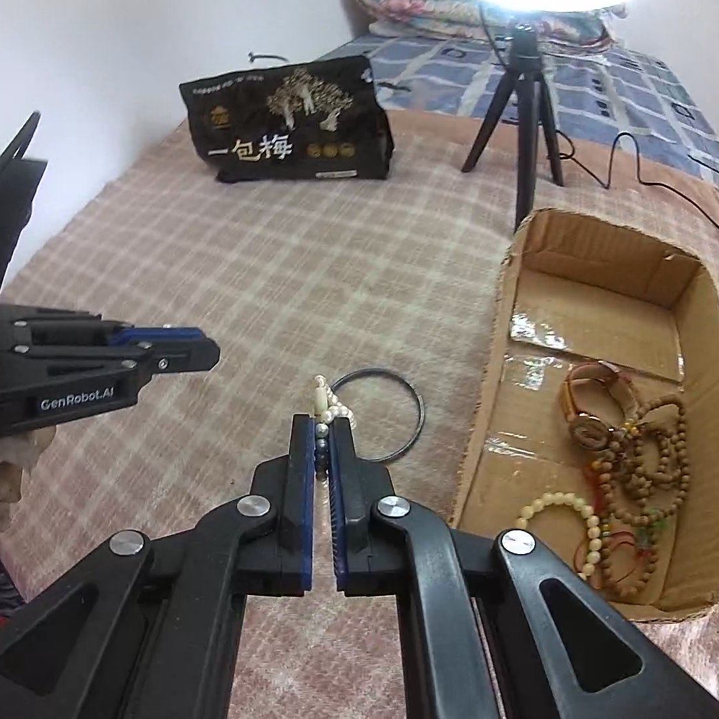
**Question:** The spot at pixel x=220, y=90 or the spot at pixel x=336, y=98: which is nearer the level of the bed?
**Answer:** The one that's lower is the spot at pixel x=336, y=98.

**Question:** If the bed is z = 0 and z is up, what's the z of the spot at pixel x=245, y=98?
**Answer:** Measured up from the bed, the spot at pixel x=245, y=98 is at 10.9 centimetres.

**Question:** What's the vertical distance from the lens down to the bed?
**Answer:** The lens's height over the bed is 24.9 centimetres.

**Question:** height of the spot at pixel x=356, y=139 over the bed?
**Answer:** Measured up from the bed, the spot at pixel x=356, y=139 is at 5.3 centimetres.

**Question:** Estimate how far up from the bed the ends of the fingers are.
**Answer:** The fingertips are 12.8 centimetres off the bed.

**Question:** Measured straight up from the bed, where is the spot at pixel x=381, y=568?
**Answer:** Measured up from the bed, the spot at pixel x=381, y=568 is at 16.8 centimetres.

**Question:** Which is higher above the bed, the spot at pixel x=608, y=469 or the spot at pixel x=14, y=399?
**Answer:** The one that's higher is the spot at pixel x=14, y=399.

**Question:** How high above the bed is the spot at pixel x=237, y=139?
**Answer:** Measured up from the bed, the spot at pixel x=237, y=139 is at 5.9 centimetres.

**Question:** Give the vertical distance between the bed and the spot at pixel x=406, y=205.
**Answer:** The spot at pixel x=406, y=205 is 0.0 centimetres above the bed.

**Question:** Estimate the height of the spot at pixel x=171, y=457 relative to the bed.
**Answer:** Relative to the bed, the height of the spot at pixel x=171, y=457 is 0.0 centimetres.

